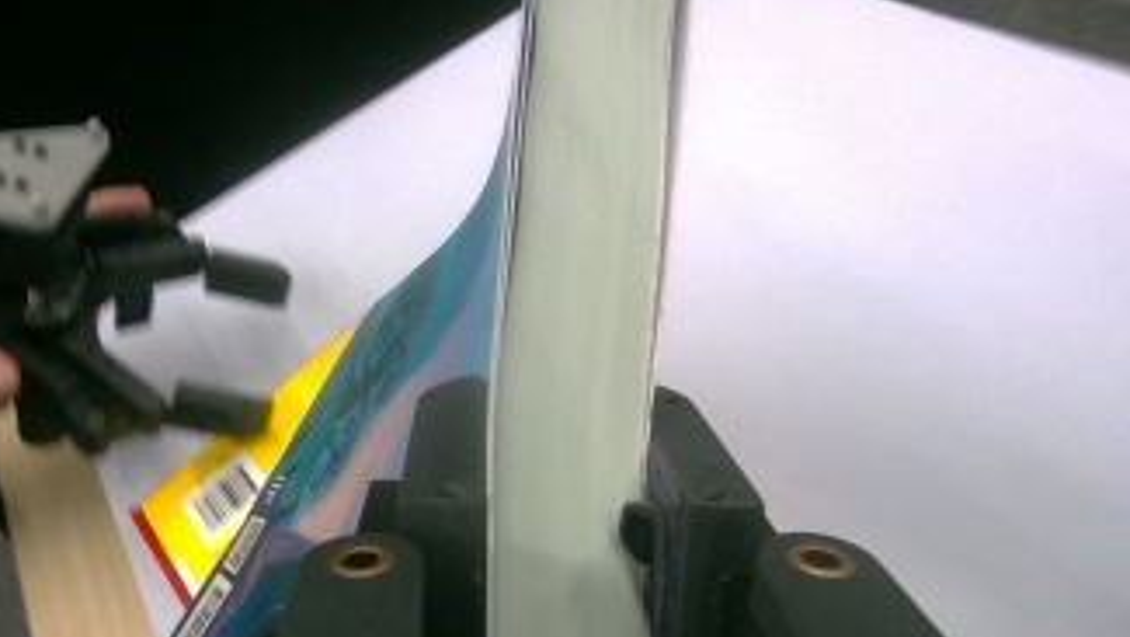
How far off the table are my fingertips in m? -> 0.179 metres
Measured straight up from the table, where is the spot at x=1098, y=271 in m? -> 0.000 metres
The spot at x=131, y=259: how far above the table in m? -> 0.087 metres
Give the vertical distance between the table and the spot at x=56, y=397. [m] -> 0.089 metres
